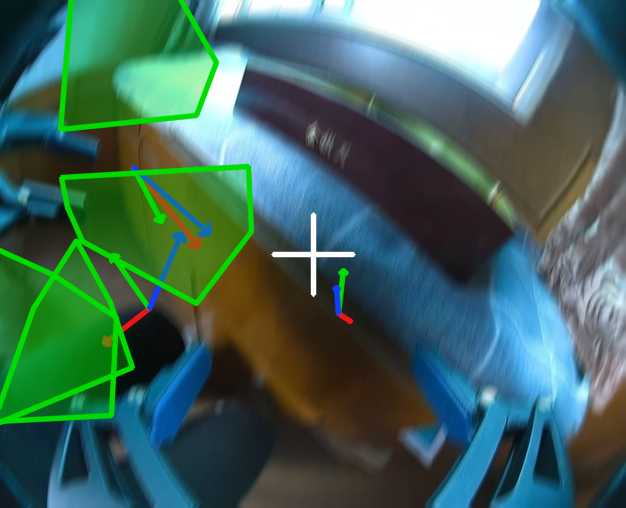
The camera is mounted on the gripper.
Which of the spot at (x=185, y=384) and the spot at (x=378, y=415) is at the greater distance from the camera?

The spot at (x=378, y=415)

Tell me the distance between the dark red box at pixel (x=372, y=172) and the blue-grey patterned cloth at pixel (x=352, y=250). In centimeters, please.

5.6 centimeters

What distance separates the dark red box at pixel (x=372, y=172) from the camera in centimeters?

14.1 centimeters

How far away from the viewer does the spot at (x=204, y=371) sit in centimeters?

10.3 centimeters

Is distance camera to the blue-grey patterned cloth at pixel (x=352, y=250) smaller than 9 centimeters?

No

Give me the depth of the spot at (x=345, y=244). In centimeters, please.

12.9 centimeters

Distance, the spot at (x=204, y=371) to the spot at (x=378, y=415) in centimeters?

12.4 centimeters

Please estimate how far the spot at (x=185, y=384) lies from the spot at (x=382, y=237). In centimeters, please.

12.5 centimeters

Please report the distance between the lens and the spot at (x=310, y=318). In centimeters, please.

14.3 centimeters

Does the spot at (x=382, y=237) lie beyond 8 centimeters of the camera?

Yes

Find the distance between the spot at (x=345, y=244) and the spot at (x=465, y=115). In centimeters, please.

51.9 centimeters

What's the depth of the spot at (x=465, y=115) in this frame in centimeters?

36.4 centimeters

